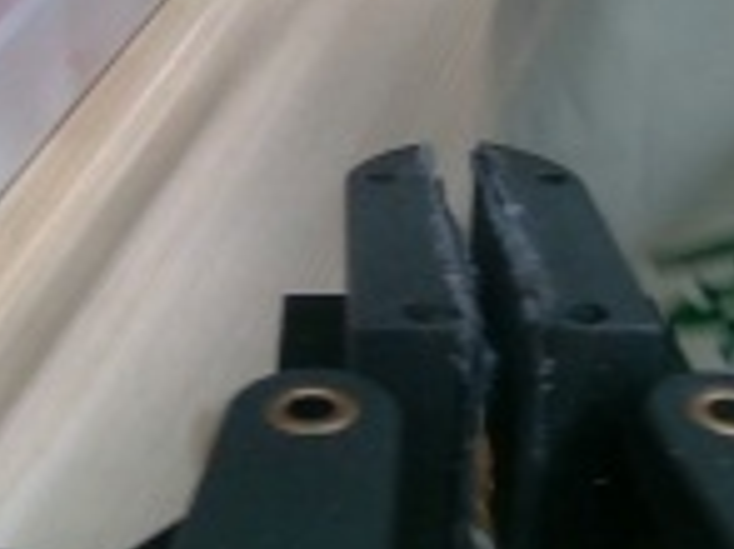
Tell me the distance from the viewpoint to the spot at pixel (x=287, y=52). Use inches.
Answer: The camera is 10.4 inches from the spot at pixel (x=287, y=52).
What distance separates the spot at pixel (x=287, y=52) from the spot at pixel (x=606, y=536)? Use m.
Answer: Straight line: 0.201 meters.
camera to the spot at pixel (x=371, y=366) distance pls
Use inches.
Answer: That's 3.1 inches.
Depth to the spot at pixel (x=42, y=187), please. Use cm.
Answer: The spot at pixel (x=42, y=187) sits about 23.3 centimeters away.
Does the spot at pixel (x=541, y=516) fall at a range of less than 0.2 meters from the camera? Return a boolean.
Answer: True
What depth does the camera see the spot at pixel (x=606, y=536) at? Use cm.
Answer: I'd estimate 8.2 centimeters.
